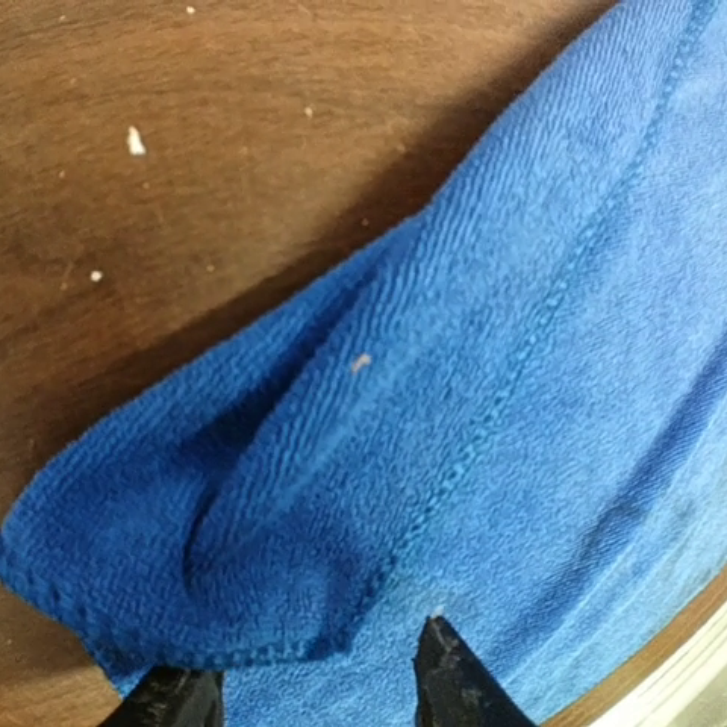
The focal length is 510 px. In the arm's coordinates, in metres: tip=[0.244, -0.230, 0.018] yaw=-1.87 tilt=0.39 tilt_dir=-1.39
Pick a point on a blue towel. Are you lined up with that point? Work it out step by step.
Blue towel: pixel (509, 424)
Where the gripper would land: (317, 643)
Offset right in the image ≈ 0.049 m
Offset up in the image ≈ 0.038 m
Image right, in the arm's axes = (cos(yaw), sin(yaw)) = (cos(-1.87), sin(-1.87)) = (-0.295, -0.956)
Image up, in the arm's axes = (-sin(yaw), cos(yaw)) = (0.956, -0.295)
Move = offset right · image right + offset up · image up = 0.049 · (-0.295, -0.956) + 0.038 · (0.956, -0.295) = (0.022, -0.058) m
New position = tip + move = (0.244, -0.230) + (0.022, -0.058) = (0.266, -0.288) m
Distance to move = √(0.022² + (-0.058)²) = 0.062 m
Lined up (within 0.02 m)? 0.062 ≥ 0.02, so no
